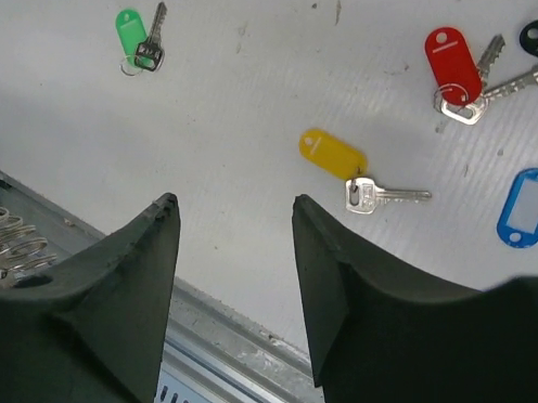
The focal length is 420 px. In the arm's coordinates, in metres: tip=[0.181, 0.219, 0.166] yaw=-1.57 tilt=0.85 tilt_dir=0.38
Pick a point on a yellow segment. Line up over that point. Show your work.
Yellow segment: at (319, 147)
Going straight down, the gripper lands at: (324, 158)
Gap right in the picture ~ -0.004 m
Gap up in the picture ~ 0.007 m
Picture right, in the arm's axes = (cos(yaw), sin(yaw)) = (cos(-1.57), sin(-1.57)) = (0.001, -1.000)
Picture up, in the arm's axes = (-sin(yaw), cos(yaw)) = (1.000, 0.001)
Move = gap right * picture right + gap up * picture up = -0.004 * (0.001, -1.000) + 0.007 * (1.000, 0.001) = (0.007, 0.004) m
Goal = tip + move = (0.181, 0.219) + (0.007, 0.004) = (0.188, 0.223) m
Length of the move = sqrt(0.007**2 + 0.004**2) = 0.008 m
Lined up before the move (within 0.02 m)? 0.008 < 0.02, so yes
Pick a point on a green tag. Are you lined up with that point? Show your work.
Green tag: at (128, 23)
Going straight down, the gripper lands at: (324, 158)
Gap right in the picture ~ -0.159 m
Gap up in the picture ~ 0.101 m
Picture right, in the arm's axes = (cos(yaw), sin(yaw)) = (cos(-1.57), sin(-1.57)) = (0.001, -1.000)
Picture up, in the arm's axes = (-sin(yaw), cos(yaw)) = (1.000, 0.001)
Move = gap right * picture right + gap up * picture up = -0.159 * (0.001, -1.000) + 0.101 * (1.000, 0.001) = (0.101, 0.159) m
Goal = tip + move = (0.181, 0.219) + (0.101, 0.159) = (0.282, 0.378) m
Length of the move = sqrt(0.101**2 + 0.159**2) = 0.188 m
Lined up (within 0.02 m)? 0.188 >= 0.02, so no
